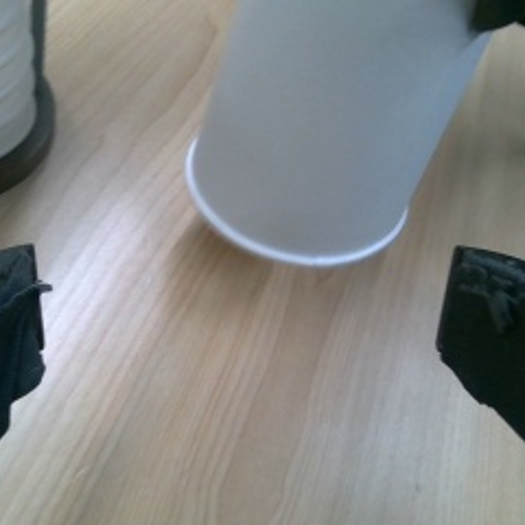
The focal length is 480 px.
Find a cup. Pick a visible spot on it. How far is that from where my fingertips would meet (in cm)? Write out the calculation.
Where the fingertips would meet: pixel (235, 271), depth ≈ 11.2 cm
Cup: pixel (329, 121), depth ≈ 14.2 cm
Ahead = object depth − fingertip depth = 14.2 − 11.2 = 3.0 cm
Right of the fingertips ≈ 3.1 cm
Down from the fingertips ≈ -4.4 cm
Straight-line distance = √(ahead² + right² + down²) = √(3.0² + 3.1² + (-4.4)²) = 6.2 cm
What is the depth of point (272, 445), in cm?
18.4
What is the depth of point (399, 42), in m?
0.123
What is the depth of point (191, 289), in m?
0.210
